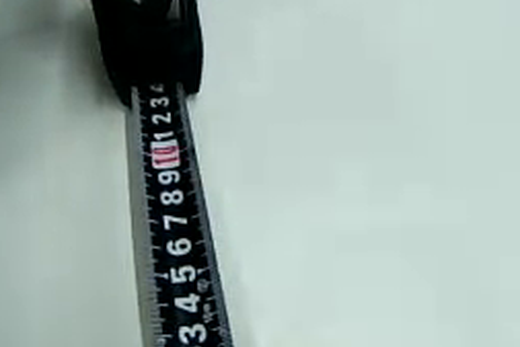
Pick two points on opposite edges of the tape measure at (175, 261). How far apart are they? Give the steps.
Physical span ≈ 2.4 cm
Endpoints: (141, 268), (214, 255)
Span in pixels = √((214 − 141)² + (268 − 255)²) = 74 px
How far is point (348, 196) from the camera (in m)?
0.166
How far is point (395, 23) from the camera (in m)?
0.235
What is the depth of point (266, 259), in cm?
15.2
